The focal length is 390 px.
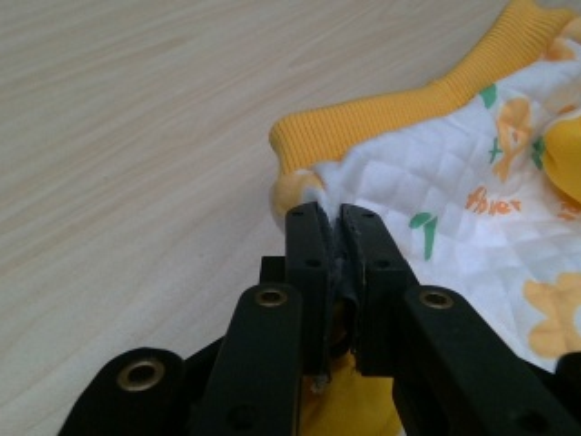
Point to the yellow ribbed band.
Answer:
(418, 104)

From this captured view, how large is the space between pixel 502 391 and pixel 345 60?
8.51 inches

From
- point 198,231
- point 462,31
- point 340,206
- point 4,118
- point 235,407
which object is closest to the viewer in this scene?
point 235,407

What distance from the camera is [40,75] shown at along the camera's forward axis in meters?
0.21

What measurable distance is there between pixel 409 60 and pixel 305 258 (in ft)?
0.65

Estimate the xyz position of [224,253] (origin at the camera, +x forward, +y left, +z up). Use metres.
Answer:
(0.170, 0.029, -0.015)

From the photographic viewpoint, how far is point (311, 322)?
0.08 meters

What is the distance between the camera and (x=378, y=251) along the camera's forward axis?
0.08m

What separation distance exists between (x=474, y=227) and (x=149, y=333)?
5.00 inches

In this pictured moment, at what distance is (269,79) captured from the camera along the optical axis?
222mm

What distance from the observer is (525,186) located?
147 mm

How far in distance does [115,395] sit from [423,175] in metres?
0.09

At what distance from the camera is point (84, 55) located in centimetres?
22.4

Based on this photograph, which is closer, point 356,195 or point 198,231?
point 356,195

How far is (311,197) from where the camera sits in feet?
0.34

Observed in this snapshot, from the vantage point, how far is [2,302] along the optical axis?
0.16 meters

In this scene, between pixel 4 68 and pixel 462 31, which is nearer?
pixel 4 68

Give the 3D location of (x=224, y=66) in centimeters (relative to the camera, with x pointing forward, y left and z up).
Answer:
(22.6, 3.8, 8.7)
